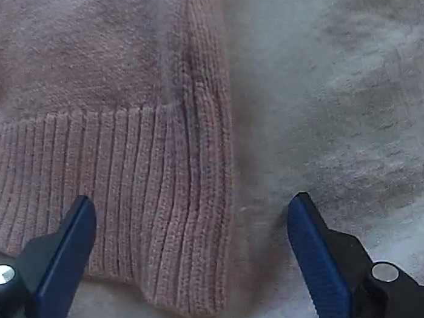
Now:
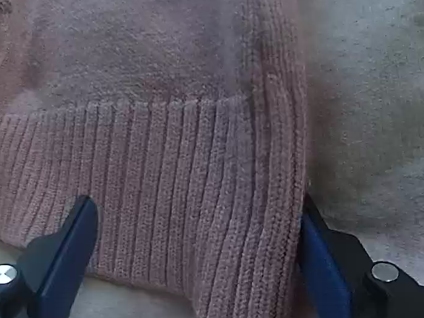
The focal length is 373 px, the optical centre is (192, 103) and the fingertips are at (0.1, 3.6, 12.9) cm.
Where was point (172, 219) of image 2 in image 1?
[121, 213]
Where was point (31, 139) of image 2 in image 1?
out of view
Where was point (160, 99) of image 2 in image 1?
[108, 109]
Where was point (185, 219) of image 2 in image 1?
[131, 213]
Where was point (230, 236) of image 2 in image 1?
[172, 224]
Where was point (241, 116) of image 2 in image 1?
[176, 119]
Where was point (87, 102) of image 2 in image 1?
[45, 114]
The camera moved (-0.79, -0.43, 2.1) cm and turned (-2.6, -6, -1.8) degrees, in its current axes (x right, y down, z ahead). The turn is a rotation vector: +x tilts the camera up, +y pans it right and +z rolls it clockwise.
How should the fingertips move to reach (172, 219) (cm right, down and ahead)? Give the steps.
Same point in image 1: (121, 213)
Lens distortion: small
With the camera's turn undone = (121, 213) rotated by (2.6, 6, 1.8) degrees = (158, 192)
Parallax in y = 192 − 219 = -27 px
Pixels from centre = 192 − 103 = 89 px
Depth = (focal length × move down − pixels from centre × move ahead) / parallax = (373 × (-0.43) − 89 × 2.1) / (-27) = (-160.39 − 186.9) / (-27) = -347.29 / (-27) = 12.9 cm
Right of the camera ≈ -0.7 cm
Down from the camera ≈ 4.2 cm
From the fingertips = (right, down, depth) − fingertips = (-0.7, 4.2, 12.9) − (0.1, 3.6, 12.9) = (-0.8, 0.6, 0.0) cm
Between the fingers? yes
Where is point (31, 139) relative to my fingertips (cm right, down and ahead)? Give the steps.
Same point in image 1: out of view, so can't triangulate
Estimated depth ≈ 17.9 cm
Right of the camera ≈ -8.3 cm
Down from the camera ≈ 1.9 cm
From the fingertips = (right, down, depth) − fingertips = (-8.3, 1.9, 17.9) − (0.1, 3.6, 12.9) = (-8.4, -1.7, 5.0) cm
Between the fingers? no
